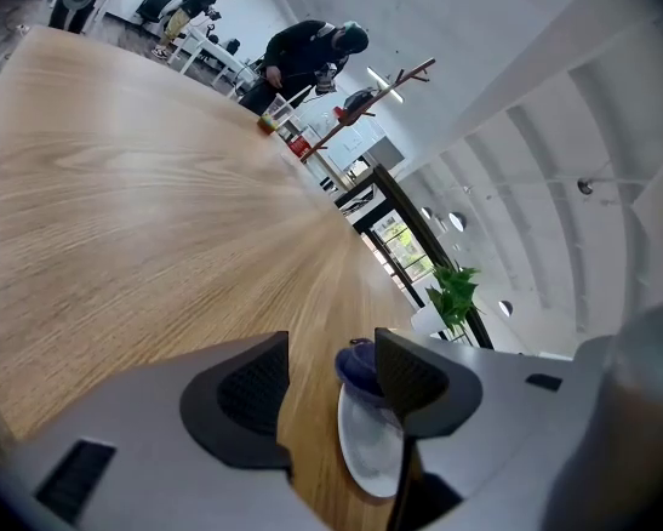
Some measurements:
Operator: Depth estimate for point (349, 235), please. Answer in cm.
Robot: 57.7 centimeters
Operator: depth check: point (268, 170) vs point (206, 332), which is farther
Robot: Point (268, 170)
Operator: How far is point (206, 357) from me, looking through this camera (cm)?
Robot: 6.1 centimeters
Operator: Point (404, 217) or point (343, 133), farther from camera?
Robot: Point (343, 133)
